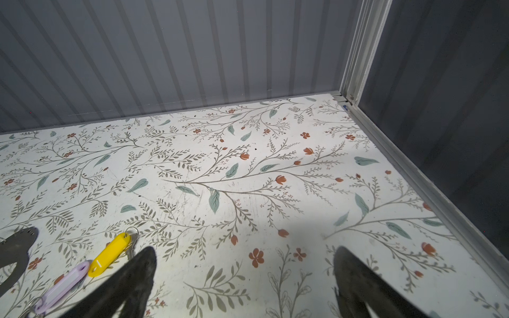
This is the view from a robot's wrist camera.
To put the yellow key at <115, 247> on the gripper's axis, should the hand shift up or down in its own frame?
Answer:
down
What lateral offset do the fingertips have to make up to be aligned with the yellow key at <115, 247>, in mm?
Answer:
left 154
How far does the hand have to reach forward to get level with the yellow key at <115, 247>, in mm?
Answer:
78
